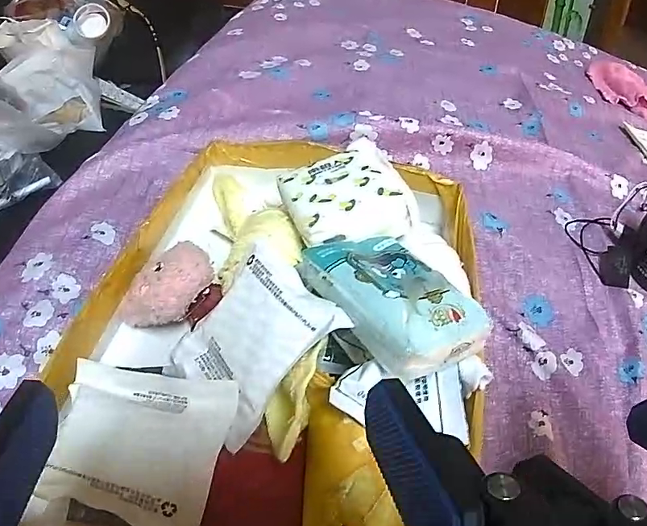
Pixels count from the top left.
> Figure out the depth difference between the spot at x=107, y=287 and the closer spot at x=297, y=409
(Unit: cm) No need to be exact. Digits only.
5
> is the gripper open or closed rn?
Open, jaws spread apart
> Could you estimate how far the spot at x=396, y=81 is from the camera (cm)? No need to be exact. Digits only.
52
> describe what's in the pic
An open box with yellowish-brown edges sits on a purple floral cloth, filled with white and teal packets, a fuzzy pink item and yellow fabric, with dark gripper jaws in the foreground.
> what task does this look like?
Picking or packing items in a box
> Please report the distance between the lens and the spot at x=123, y=288. (Unit: cm) No need to be exact. Digits only.
25
> Need depth of the spot at x=503, y=459 from the camera. (Unit: cm) No need to be exact. Digits only.
24
